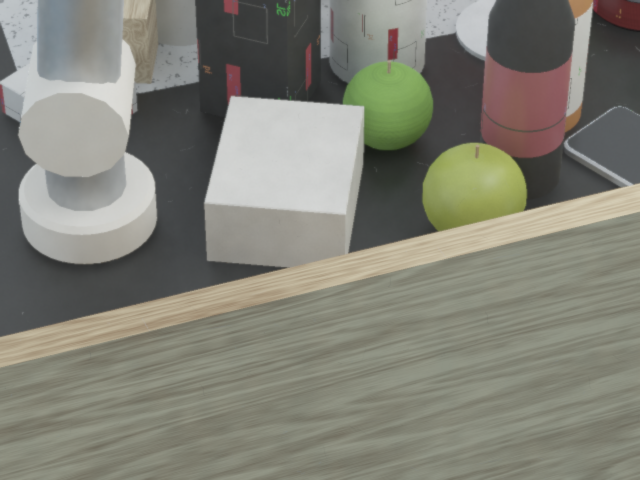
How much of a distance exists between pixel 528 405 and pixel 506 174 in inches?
12.57

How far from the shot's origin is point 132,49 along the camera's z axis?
5.203 ft

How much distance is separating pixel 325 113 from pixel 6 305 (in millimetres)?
266

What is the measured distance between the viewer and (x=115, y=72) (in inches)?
54.39

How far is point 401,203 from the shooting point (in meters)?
1.502

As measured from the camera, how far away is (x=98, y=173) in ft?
4.672

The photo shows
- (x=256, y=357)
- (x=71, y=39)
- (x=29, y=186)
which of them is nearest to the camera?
(x=256, y=357)

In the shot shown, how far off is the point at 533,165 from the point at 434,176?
0.086 meters

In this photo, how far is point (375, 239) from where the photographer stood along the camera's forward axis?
1.473m

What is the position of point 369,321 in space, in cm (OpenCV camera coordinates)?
(2.5, 4.1, 105.6)

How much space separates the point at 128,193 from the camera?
145.7cm

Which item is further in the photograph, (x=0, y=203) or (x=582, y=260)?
(x=0, y=203)

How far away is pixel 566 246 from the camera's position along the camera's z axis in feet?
3.515

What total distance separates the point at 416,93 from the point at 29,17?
13.77 inches

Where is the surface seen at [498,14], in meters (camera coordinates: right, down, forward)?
(0.122, -0.154, 1.421)

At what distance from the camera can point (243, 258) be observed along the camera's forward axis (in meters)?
1.450

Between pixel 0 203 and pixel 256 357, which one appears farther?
pixel 0 203

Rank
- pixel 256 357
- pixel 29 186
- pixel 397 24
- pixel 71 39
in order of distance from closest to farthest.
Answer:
pixel 256 357
pixel 71 39
pixel 29 186
pixel 397 24

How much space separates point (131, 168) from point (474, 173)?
245 millimetres

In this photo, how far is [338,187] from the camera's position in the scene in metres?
1.432

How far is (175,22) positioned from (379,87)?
205mm

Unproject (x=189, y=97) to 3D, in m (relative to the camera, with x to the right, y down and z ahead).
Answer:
(-0.100, -0.109, 1.595)
